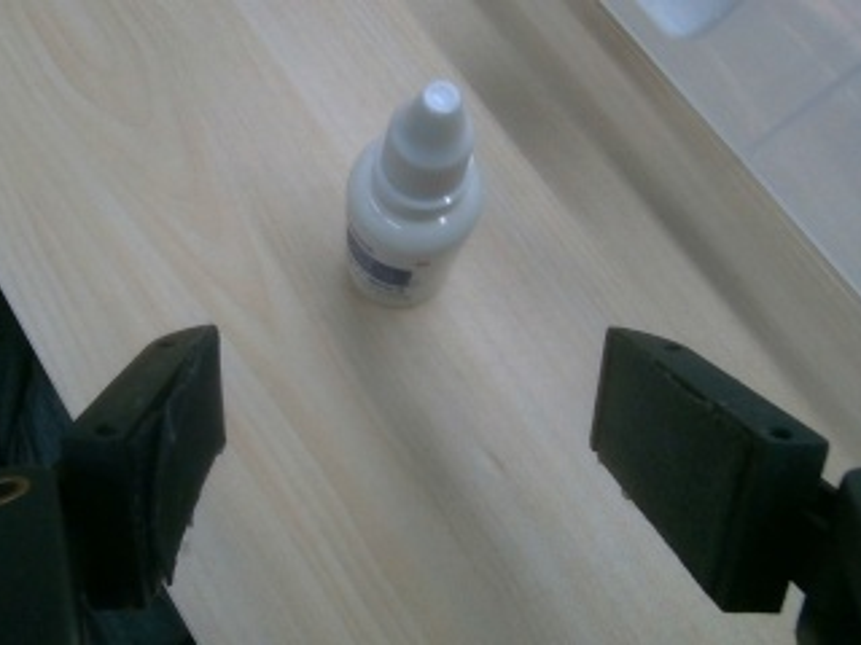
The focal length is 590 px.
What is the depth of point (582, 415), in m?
0.168
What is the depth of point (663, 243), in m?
0.180
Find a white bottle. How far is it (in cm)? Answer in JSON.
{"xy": [413, 181], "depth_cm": 11.1}
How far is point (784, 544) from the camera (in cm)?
6.9
